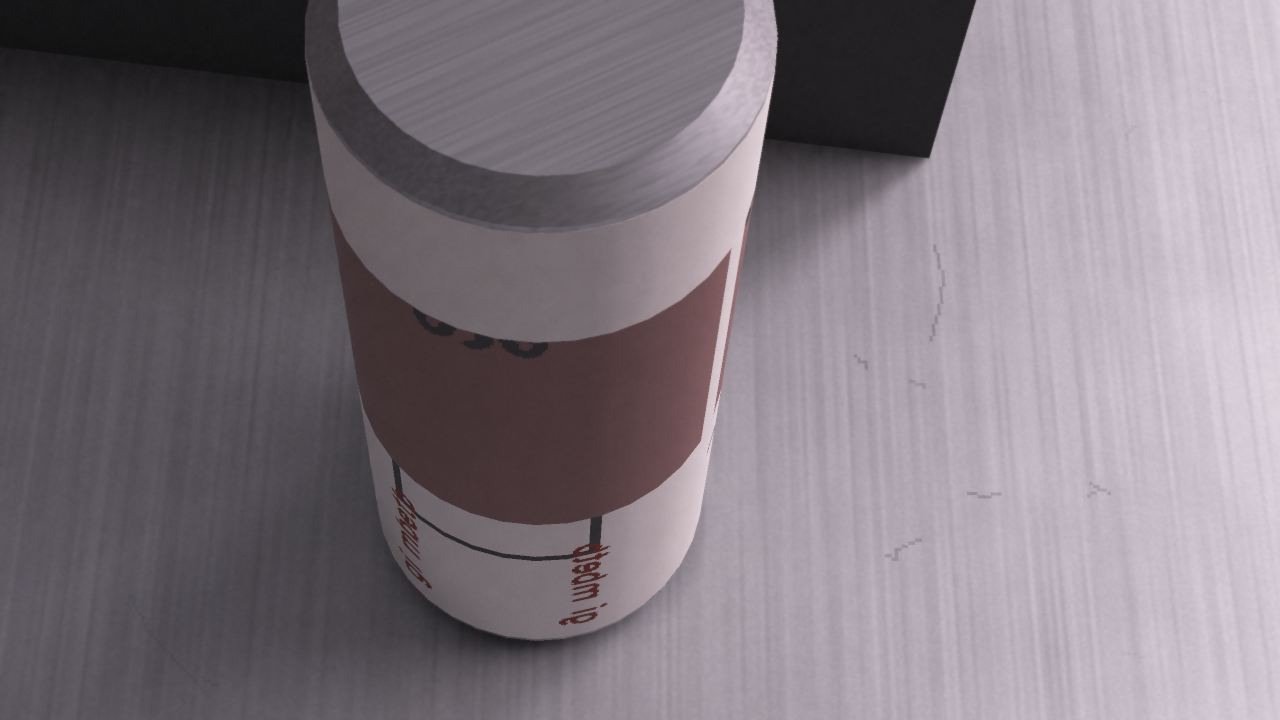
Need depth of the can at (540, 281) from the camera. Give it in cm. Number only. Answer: 24
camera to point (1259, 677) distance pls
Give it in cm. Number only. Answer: 35
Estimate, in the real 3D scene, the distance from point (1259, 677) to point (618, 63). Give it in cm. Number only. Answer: 17
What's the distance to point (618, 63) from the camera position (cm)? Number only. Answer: 23
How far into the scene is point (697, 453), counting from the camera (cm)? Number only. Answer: 31
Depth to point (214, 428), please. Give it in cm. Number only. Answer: 36
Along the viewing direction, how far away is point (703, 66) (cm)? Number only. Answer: 23
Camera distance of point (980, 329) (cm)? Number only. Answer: 37
